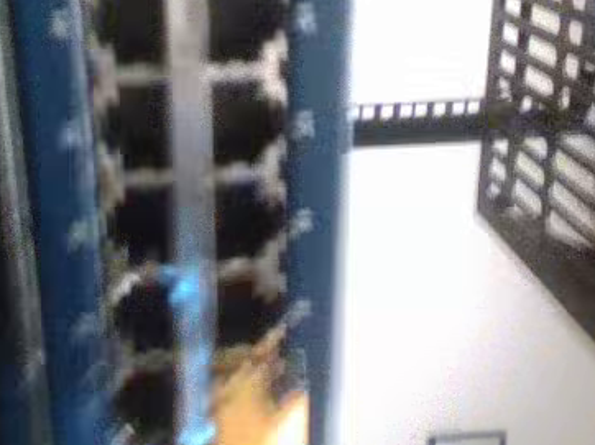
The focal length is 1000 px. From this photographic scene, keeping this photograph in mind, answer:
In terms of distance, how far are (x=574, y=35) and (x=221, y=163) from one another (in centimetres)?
34.2

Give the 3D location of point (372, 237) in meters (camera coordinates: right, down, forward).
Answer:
(0.271, 0.054, 3.633)

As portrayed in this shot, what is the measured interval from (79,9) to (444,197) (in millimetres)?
3570

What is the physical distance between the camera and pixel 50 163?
0.132 m

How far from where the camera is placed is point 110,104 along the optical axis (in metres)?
0.131

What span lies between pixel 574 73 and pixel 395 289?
3.349 m

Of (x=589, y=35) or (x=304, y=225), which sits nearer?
(x=304, y=225)

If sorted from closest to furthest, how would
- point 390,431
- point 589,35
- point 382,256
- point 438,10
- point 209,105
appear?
1. point 209,105
2. point 589,35
3. point 438,10
4. point 382,256
5. point 390,431

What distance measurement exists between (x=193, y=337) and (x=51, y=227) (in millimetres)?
26

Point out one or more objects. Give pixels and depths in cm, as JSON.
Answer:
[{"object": "ports", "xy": [249, 306], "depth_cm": 14.5}]

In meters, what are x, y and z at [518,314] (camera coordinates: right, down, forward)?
(0.874, 0.366, 3.986)

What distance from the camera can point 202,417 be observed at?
15.0 centimetres

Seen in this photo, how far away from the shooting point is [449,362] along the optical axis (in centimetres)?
402.0

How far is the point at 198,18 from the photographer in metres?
0.129

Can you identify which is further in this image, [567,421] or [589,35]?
[567,421]

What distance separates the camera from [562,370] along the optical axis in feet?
13.610

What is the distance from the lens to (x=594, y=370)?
4.168 m

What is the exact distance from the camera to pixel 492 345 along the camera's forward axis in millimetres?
4031
